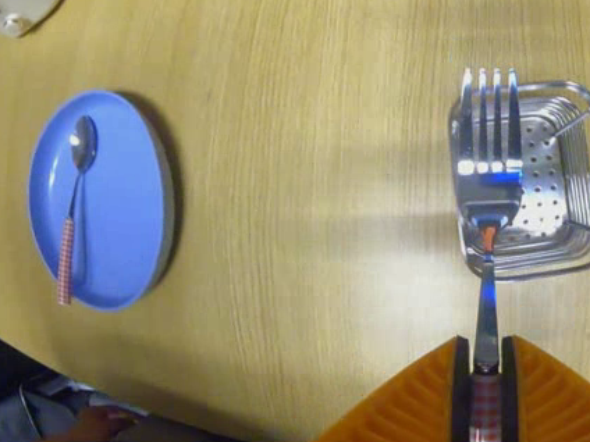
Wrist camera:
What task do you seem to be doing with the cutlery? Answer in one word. Tidying
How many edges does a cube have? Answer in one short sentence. A cube has twelve edges.
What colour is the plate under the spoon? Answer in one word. Blue
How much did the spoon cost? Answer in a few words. I can't tell from the photo.
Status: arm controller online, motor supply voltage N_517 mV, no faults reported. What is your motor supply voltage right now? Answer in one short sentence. My motor supply voltage is N_517 mV.
distance the spot at column 445, row 78 and the round wooden table at column 334, row 99
Give it in centimeters. Format: JSON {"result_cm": 8.3}
